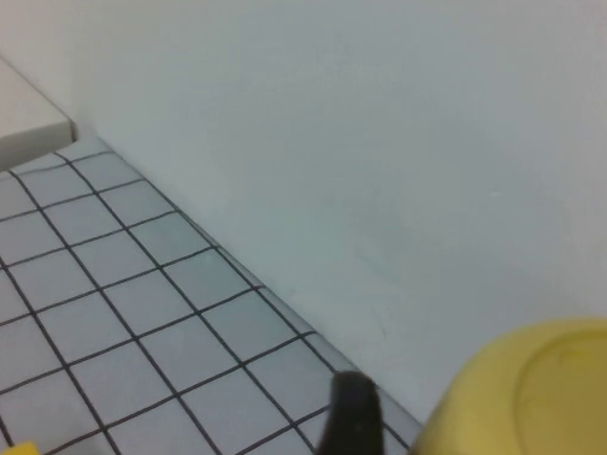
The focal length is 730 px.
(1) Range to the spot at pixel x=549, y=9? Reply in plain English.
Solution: Its depth is about 23.8 cm.
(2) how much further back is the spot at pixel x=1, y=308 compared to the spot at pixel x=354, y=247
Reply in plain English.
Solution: The gap is 5.6 cm.
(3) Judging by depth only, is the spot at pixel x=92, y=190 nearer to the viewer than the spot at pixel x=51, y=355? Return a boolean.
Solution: False
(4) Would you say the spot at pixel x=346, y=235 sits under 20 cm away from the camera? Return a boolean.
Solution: False
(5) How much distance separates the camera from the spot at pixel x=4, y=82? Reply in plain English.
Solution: Approximately 65.2 cm.
